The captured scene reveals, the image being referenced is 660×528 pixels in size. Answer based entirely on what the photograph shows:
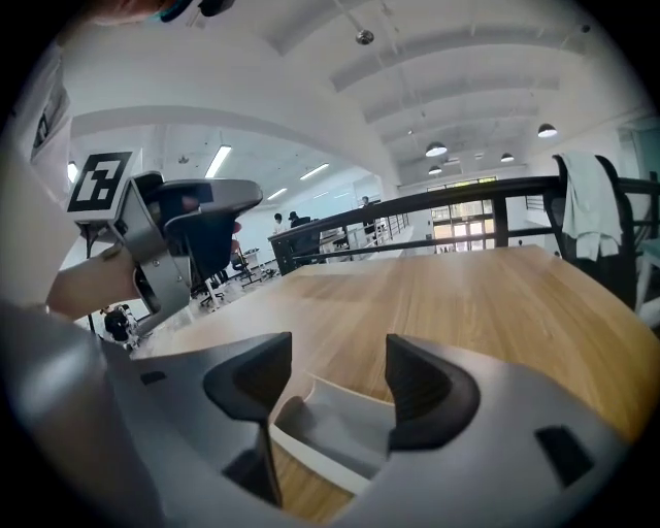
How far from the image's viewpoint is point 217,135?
2261mm

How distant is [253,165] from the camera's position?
406.1 centimetres

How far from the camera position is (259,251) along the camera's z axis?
6.057 metres

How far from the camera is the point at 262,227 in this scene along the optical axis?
20.039 feet

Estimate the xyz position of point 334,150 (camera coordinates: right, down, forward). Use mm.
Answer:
(2, -1781, 2223)

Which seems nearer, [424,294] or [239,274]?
[424,294]

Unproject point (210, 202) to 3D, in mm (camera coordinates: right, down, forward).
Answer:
(-109, -50, 111)

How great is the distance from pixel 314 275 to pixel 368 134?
14.740 ft

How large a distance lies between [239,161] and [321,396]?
5220mm

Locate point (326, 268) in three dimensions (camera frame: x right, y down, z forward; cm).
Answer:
(-4.3, 5.0, 81.3)

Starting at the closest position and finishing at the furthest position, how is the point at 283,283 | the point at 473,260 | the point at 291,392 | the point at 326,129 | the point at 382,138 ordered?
the point at 291,392 → the point at 473,260 → the point at 283,283 → the point at 326,129 → the point at 382,138

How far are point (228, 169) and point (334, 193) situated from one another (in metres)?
3.644

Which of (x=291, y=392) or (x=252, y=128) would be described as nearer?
(x=291, y=392)

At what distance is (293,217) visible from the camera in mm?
3958

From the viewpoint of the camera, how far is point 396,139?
4.072 m

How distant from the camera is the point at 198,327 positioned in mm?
420

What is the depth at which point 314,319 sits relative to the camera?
1.172 ft

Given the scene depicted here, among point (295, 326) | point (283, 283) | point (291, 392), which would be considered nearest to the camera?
point (291, 392)

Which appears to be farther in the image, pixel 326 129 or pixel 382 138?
pixel 382 138

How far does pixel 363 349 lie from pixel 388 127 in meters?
5.477

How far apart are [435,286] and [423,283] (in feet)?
0.130

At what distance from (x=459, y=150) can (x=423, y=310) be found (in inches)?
264.70

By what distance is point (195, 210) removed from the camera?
0.102 metres
